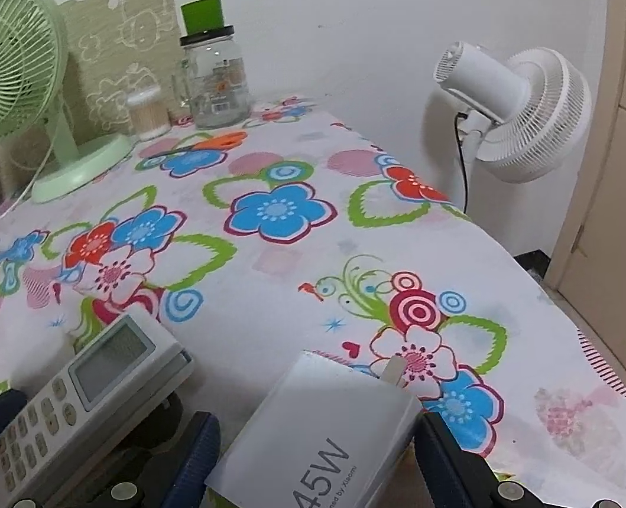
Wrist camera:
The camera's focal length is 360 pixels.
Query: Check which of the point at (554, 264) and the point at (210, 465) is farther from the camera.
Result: The point at (554, 264) is more distant.
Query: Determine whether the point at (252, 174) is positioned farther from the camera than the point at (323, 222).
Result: yes
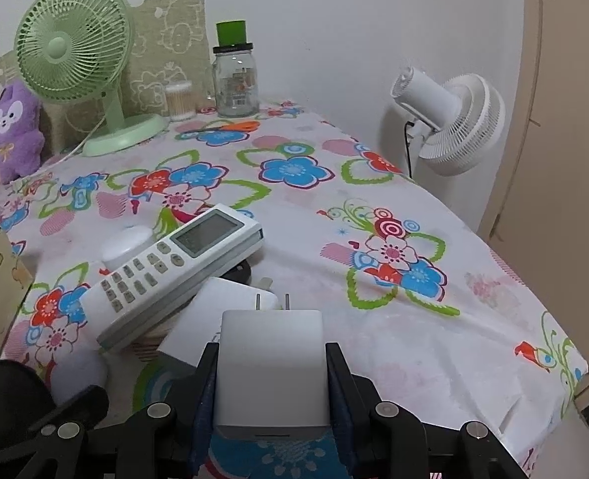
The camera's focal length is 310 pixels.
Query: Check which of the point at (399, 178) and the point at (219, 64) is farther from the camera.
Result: The point at (219, 64) is more distant.
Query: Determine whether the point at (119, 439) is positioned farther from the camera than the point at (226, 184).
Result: no
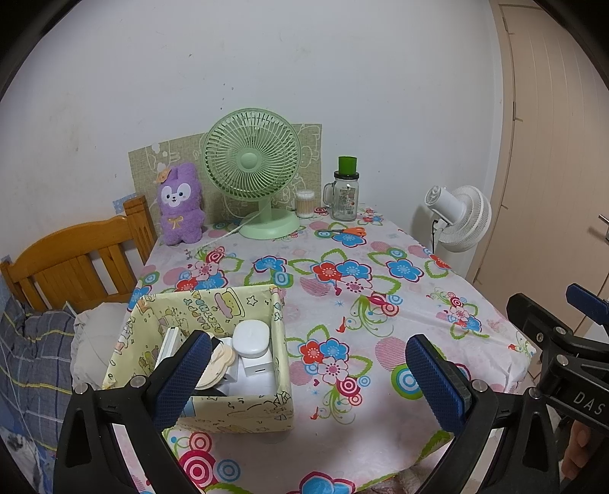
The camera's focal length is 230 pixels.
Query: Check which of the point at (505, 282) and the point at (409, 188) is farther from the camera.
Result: The point at (505, 282) is more distant.
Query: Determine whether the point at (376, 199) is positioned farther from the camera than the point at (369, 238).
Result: yes
